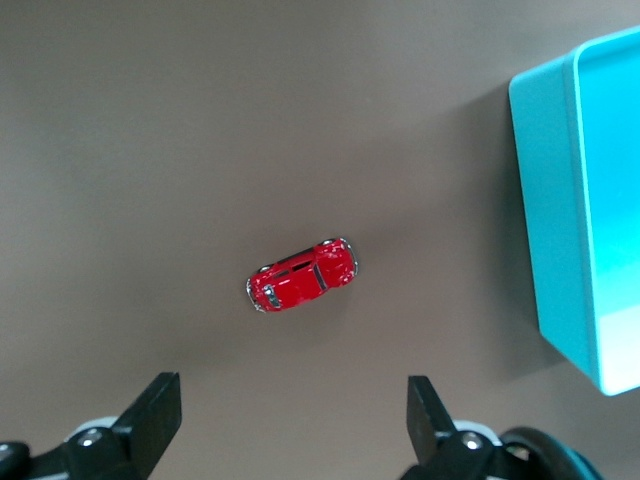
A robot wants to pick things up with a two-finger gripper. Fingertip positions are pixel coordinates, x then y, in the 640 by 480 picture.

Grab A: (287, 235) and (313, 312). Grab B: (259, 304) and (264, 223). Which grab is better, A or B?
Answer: A

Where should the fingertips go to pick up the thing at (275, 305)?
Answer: [[291, 247], [312, 301]]

